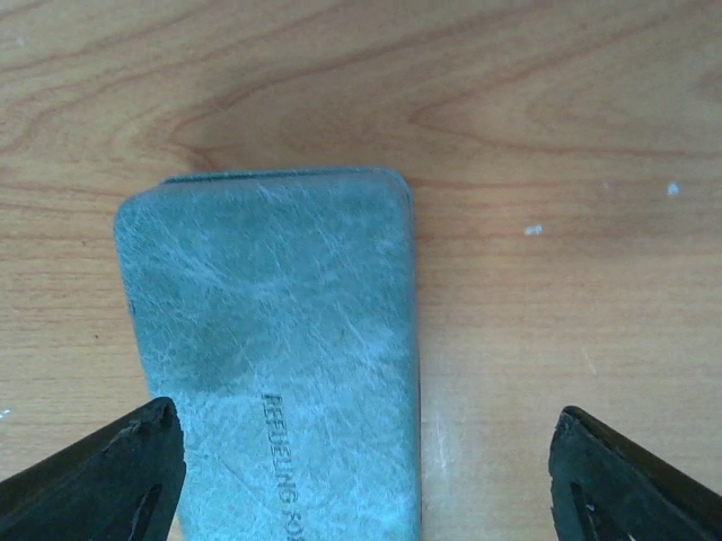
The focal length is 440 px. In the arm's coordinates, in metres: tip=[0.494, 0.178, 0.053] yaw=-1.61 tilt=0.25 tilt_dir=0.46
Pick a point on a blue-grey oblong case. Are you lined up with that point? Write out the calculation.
Blue-grey oblong case: at (269, 281)
Going straight down, the gripper lands at: (370, 405)
Error right in the picture: about -0.021 m
Error up in the picture: about 0.029 m
Picture right, in the arm's axes = (cos(yaw), sin(yaw)) = (cos(-1.61), sin(-1.61)) = (-0.039, -0.999)
Picture up, in the arm's axes = (-sin(yaw), cos(yaw)) = (0.999, -0.039)
Move = error right * picture right + error up * picture up = -0.021 * (-0.039, -0.999) + 0.029 * (0.999, -0.039) = (0.030, 0.020) m
Goal = tip + move = (0.494, 0.178) + (0.030, 0.020) = (0.524, 0.198) m
Distance to move = sqrt(0.030^2 + 0.020^2) = 0.036 m
Lined up (within 0.02 m)? 0.036 >= 0.02, so no
